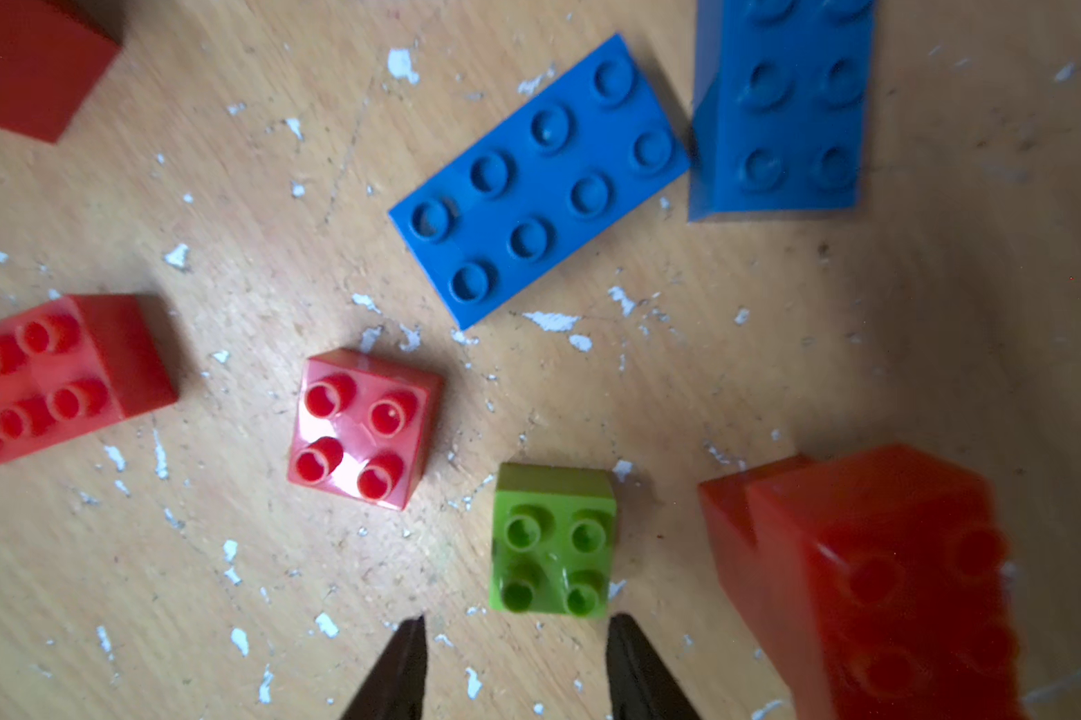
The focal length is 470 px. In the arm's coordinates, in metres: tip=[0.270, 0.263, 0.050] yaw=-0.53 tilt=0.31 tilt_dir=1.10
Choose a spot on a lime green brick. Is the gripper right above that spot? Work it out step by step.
Lime green brick: at (553, 524)
Spot straight below the gripper: (508, 573)
Error right in the picture ≈ 0.011 m
Error up in the picture ≈ 0.012 m
Picture right, in the arm's axes = (cos(yaw), sin(yaw)) = (cos(-0.53), sin(-0.53)) = (0.863, -0.506)
Picture up, in the arm's axes = (-sin(yaw), cos(yaw)) = (0.506, 0.863)
Move = error right × picture right + error up × picture up = 0.011 × (0.863, -0.506) + 0.012 × (0.506, 0.863) = (0.016, 0.005) m
New position = tip + move = (0.270, 0.263) + (0.016, 0.005) = (0.286, 0.268) m
Length of the move = √(0.016² + 0.005²) = 0.017 m
Lined up (within 0.02 m)? 0.017 < 0.02, so yes
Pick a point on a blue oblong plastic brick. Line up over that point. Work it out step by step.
Blue oblong plastic brick: at (586, 153)
Spot straight below the gripper: (508, 573)
Error right in the picture ≈ 0.016 m
Error up in the picture ≈ 0.095 m
Picture right, in the arm's axes = (cos(yaw), sin(yaw)) = (cos(-0.53), sin(-0.53)) = (0.863, -0.506)
Picture up, in the arm's axes = (-sin(yaw), cos(yaw)) = (0.506, 0.863)
Move = error right × picture right + error up × picture up = 0.016 × (0.863, -0.506) + 0.095 × (0.506, 0.863) = (0.062, 0.074) m
New position = tip + move = (0.270, 0.263) + (0.062, 0.074) = (0.332, 0.337) m
Length of the move = √(0.062² + 0.074²) = 0.097 m
Lined up to begin with (within 0.02 m)? 0.097 ≥ 0.02, so no
